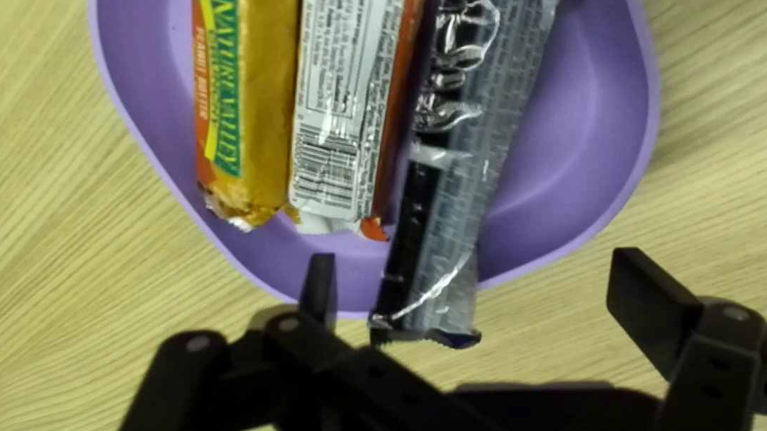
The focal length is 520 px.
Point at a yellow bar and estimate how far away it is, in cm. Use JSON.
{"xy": [251, 92], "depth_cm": 18.8}
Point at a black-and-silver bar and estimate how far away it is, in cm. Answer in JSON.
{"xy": [460, 170], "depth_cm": 18.2}
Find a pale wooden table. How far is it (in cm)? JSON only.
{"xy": [24, 177], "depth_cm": 28.4}
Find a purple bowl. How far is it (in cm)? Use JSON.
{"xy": [570, 141], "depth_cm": 20.2}
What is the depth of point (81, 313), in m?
0.32
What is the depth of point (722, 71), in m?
0.18
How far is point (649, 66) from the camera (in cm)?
16.0
